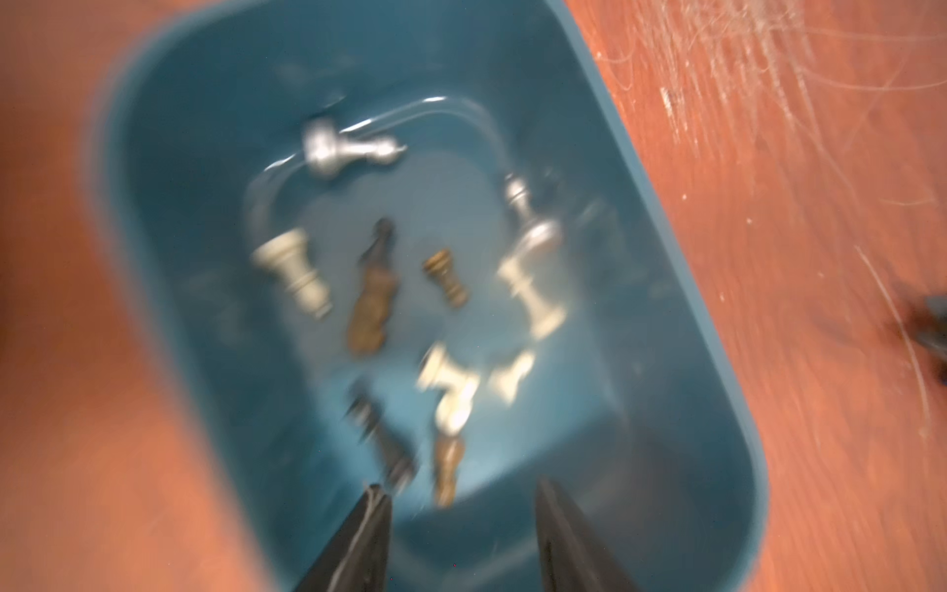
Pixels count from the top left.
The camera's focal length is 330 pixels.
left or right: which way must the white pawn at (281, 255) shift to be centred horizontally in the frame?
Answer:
right
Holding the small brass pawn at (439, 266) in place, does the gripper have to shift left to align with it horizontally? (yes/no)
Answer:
Yes.
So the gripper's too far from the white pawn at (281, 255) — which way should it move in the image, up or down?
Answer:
up
